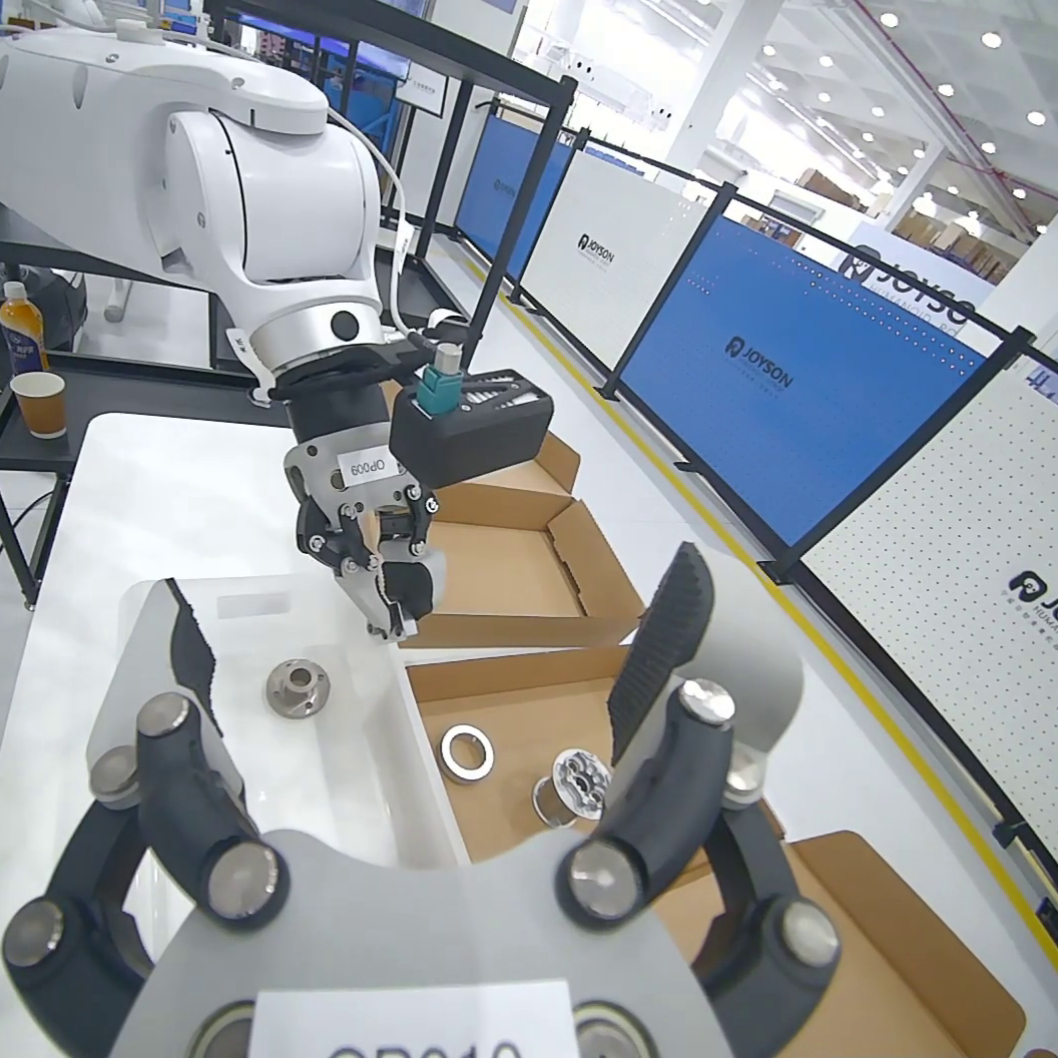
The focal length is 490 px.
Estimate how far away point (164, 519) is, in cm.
48.0
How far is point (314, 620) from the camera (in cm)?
46.1
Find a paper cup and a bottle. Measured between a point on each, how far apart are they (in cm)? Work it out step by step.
Paper cup: at (40, 391), depth ~ 62.0 cm
Bottle: at (17, 318), depth ~ 59.2 cm
Offset in the image plane ~ 9.5 cm
Depth offset = 62.0 - 59.2 = 2.8 cm
Distance = sqrt(offset in the image plane**2 + depth offset**2) = sqrt(9.5**2 + 2.8**2) = 9.9 cm
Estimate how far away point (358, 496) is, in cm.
27.0
